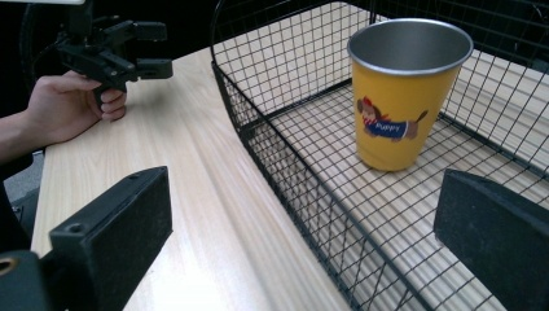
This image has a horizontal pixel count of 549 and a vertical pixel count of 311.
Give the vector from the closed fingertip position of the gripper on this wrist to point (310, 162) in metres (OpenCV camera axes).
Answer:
(0.029, 0.001, 0.187)

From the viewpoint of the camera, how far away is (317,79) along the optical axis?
412 millimetres

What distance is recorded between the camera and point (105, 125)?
415 millimetres

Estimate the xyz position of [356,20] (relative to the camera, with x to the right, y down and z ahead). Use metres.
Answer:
(0.155, -0.254, 0.526)

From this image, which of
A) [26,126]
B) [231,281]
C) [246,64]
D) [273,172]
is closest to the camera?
[231,281]

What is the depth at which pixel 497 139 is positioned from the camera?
11.00 inches

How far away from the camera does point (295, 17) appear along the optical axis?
0.594m

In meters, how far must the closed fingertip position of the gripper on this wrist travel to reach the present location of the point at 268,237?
0.152

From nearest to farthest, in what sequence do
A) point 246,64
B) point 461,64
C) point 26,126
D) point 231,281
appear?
point 461,64, point 231,281, point 26,126, point 246,64

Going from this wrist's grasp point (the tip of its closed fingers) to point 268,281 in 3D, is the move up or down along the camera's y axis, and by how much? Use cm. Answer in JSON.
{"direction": "down", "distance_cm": 9.4}

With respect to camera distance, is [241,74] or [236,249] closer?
[236,249]

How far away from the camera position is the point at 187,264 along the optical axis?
24.3 cm

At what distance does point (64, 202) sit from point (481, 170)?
437mm

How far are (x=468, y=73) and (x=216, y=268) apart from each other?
1.269ft

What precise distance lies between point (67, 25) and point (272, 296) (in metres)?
0.357

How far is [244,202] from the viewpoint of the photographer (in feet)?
0.916

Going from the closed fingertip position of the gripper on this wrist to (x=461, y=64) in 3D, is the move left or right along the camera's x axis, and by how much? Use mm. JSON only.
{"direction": "right", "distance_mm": 114}

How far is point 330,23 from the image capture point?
54.0 centimetres

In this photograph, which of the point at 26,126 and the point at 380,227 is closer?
the point at 380,227

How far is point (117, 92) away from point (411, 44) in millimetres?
372

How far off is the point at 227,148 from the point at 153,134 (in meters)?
0.118

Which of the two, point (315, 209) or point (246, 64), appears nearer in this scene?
point (315, 209)

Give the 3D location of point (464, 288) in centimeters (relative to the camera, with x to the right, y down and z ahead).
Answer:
(13.3, 9.3, 19.5)

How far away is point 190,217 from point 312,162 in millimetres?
136

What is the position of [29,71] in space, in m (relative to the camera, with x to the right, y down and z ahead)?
(-0.307, -0.105, 0.351)

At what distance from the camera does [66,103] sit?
1.219 ft

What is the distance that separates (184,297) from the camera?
224mm
